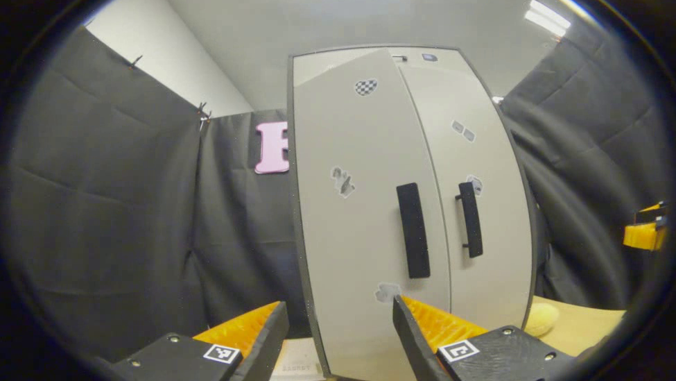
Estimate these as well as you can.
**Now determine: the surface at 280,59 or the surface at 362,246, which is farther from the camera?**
the surface at 280,59

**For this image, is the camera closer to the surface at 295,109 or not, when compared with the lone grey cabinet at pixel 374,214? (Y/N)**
N

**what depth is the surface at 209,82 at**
approximately 160.1 cm

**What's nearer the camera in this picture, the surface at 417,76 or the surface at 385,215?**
the surface at 385,215

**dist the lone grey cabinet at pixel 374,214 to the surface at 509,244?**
approximately 30.6 cm

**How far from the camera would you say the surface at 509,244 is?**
approximately 34.5 cm

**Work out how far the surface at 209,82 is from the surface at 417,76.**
approximately 200.1 cm

